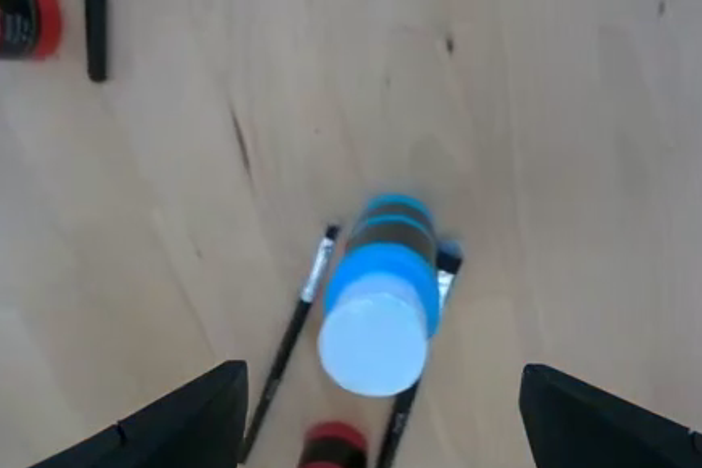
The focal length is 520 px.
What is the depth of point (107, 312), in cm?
25.5
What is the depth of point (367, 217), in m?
0.20
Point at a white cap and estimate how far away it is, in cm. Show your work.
Pixel: (373, 338)
Edges: (373, 275), (373, 396)
Size in pixels = 396 - 275 = 121 px
Physical size ~ 3.1 cm
Distance from the camera = focal length * physical size / size in pixels = 520 * 3.1 / 121 = 13.3 cm
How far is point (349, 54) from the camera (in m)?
0.20
